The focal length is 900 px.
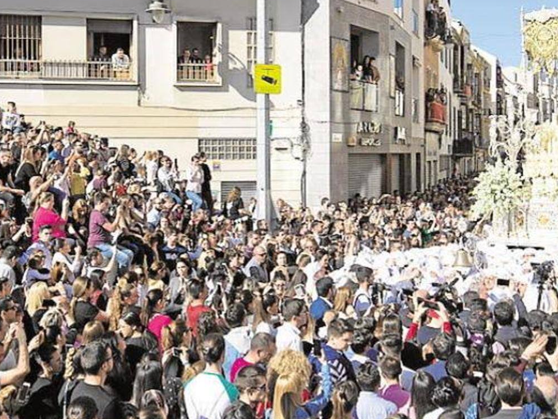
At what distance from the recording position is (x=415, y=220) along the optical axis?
67.5 ft

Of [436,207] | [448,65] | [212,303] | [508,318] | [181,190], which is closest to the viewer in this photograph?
[508,318]

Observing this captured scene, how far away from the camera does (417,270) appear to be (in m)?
12.3

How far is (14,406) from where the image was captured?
20.6 feet

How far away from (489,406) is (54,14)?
2156 cm

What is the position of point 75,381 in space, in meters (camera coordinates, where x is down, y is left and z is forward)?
(1.16, 1.38, 6.12)

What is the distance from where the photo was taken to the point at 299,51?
1021 inches

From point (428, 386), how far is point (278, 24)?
21.1 m

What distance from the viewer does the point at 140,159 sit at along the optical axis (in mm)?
21909

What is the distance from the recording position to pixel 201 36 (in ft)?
85.7

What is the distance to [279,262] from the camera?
43.9ft

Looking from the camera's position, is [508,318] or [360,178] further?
[360,178]

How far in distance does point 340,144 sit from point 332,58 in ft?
8.28

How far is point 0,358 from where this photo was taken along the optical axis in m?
6.49

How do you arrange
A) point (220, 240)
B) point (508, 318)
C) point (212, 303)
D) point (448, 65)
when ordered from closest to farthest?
point (508, 318)
point (212, 303)
point (220, 240)
point (448, 65)

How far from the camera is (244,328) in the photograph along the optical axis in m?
8.07

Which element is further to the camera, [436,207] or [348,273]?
[436,207]

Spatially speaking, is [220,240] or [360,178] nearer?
[220,240]

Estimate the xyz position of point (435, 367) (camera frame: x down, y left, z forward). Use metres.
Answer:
(1.18, -1.18, 6.67)

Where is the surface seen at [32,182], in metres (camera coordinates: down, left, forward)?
(-0.37, 3.50, 12.99)

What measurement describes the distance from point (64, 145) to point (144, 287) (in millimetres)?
7531

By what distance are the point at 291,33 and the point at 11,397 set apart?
20671 mm

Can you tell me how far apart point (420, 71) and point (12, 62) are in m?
17.7
